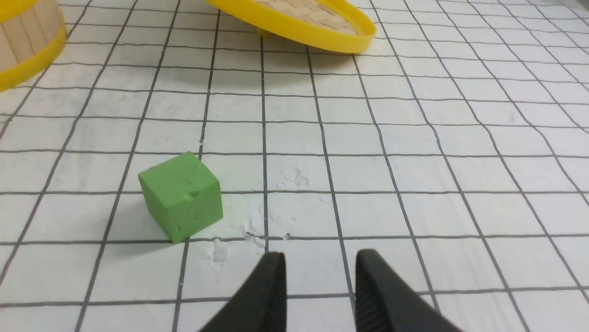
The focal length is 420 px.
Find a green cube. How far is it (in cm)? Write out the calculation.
Pixel: (181, 196)
Edges: (164, 162), (202, 229)
Size in the image = sqrt((202 - 164)**2 + (229 - 162)**2) = 77 px
True size ~ 4.6 cm
Distance = focal length * true size / size in the image = 420 * 4.6 / 77 = 25.1 cm
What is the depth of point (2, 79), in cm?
33.9
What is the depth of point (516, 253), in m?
0.27
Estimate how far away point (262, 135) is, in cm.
33.3
